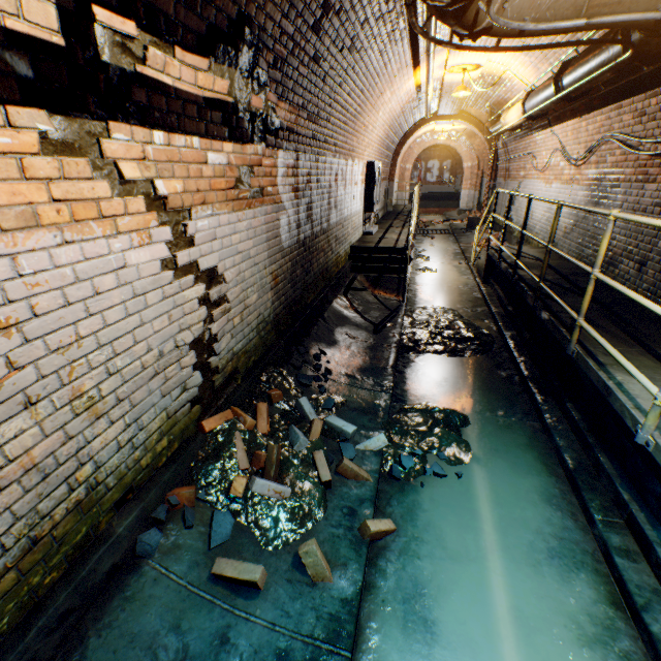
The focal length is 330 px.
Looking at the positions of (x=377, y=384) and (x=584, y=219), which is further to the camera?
(x=584, y=219)

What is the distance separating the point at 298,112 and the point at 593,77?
375 cm

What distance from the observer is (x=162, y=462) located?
2363 mm

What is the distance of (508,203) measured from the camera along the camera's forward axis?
6.11 metres

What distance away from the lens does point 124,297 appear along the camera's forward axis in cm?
192

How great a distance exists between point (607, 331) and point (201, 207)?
416cm

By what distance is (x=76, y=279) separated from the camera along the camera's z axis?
1632mm

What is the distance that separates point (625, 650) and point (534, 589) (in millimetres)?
474

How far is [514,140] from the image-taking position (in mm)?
10805

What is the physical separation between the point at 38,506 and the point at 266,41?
3554mm

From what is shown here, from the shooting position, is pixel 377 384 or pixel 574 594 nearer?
pixel 574 594

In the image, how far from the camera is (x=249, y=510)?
2.45m

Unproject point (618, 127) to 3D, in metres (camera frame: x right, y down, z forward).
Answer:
(4.48, -3.16, 5.14)

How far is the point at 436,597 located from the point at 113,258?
2902mm

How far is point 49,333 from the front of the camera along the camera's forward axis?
5.03ft

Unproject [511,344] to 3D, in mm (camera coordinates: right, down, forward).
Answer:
(2815, 217, 5133)

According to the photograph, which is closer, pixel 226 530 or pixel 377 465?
pixel 226 530

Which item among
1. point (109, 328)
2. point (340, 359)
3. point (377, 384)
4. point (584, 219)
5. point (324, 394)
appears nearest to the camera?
point (109, 328)

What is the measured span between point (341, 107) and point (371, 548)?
5.93 m

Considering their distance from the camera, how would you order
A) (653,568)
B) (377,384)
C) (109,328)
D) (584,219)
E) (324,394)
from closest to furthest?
1. (109,328)
2. (653,568)
3. (324,394)
4. (377,384)
5. (584,219)

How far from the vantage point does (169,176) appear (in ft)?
7.01

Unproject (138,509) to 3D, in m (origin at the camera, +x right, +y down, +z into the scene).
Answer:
(-1.18, 1.11, 2.04)

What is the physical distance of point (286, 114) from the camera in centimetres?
360
